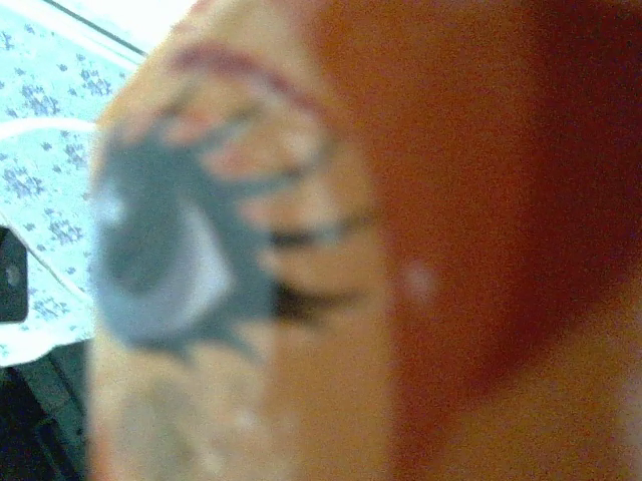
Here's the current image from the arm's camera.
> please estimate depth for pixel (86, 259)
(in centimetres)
61 centimetres
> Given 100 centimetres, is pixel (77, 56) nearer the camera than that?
yes
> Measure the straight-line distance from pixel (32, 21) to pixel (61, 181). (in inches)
8 inches
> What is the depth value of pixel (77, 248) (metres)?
0.60 metres
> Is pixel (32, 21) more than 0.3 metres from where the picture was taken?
yes
